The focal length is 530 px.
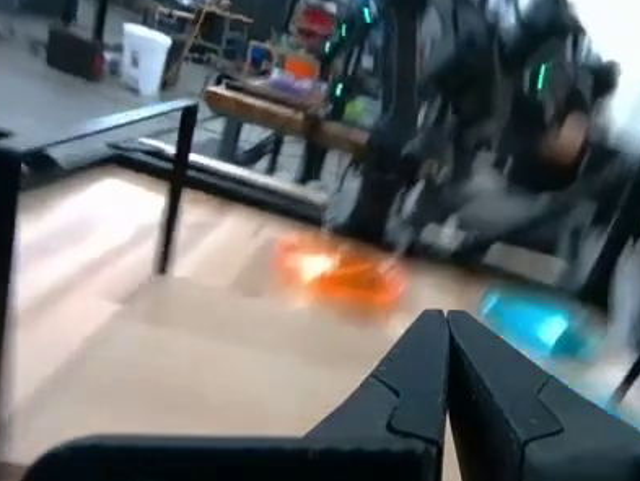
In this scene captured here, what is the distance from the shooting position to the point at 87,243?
1.837 feet

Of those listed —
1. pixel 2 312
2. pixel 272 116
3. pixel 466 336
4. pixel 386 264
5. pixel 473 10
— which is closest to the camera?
pixel 466 336

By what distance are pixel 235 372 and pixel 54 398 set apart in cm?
9.5

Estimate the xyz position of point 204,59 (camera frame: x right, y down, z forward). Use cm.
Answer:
(-105.3, -169.2, 515.1)

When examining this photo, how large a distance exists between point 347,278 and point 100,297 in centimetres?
27.9

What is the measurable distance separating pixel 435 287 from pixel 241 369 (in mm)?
412

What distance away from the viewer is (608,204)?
2.428 ft

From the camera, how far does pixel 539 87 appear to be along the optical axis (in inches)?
19.39

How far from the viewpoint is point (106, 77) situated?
17.783 ft

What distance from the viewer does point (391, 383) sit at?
7.1 cm

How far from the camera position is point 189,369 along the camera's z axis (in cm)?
32.8

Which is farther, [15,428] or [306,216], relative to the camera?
[306,216]

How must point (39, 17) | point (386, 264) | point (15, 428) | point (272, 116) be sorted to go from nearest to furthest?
point (15, 428), point (386, 264), point (272, 116), point (39, 17)

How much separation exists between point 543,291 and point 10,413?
2.311 ft

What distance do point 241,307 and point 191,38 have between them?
5160 mm

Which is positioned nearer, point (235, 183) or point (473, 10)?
point (473, 10)

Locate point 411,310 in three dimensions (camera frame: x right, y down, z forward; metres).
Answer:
(0.108, 0.082, 0.608)

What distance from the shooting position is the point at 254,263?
616 mm

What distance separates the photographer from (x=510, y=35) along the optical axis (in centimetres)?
51.3

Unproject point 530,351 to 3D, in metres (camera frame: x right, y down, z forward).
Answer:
(0.246, 0.130, 0.588)

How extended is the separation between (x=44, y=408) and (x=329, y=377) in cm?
15.9

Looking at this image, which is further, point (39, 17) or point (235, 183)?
point (39, 17)

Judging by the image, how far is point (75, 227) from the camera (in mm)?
585
